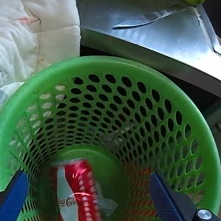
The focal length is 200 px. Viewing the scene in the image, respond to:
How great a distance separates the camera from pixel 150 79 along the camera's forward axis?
26.8 centimetres

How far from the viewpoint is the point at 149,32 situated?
266mm

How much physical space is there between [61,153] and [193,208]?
1.163 ft

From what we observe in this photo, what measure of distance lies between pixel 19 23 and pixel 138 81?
0.172m

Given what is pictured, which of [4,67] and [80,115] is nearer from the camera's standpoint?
[4,67]

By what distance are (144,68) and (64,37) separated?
0.364ft

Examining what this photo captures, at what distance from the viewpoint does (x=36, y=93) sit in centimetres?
21.2

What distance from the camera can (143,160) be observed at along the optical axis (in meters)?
0.362

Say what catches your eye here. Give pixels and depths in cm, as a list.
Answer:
- crumpled pale tissue (107, 203): 36.4 cm
- green perforated plastic basket (55, 81): 22.8 cm

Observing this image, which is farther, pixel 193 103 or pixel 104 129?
pixel 104 129

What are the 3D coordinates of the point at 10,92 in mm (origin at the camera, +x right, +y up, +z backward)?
(-104, 20, -190)

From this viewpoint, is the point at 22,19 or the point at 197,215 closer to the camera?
the point at 197,215

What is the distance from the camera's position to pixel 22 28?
0.638 ft

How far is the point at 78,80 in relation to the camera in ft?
0.876

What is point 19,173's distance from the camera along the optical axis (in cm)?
10.2

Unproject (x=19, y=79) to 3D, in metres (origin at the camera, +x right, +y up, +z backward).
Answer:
(-0.099, 0.035, -0.201)

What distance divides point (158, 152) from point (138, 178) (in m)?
0.085

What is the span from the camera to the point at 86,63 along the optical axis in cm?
24.2
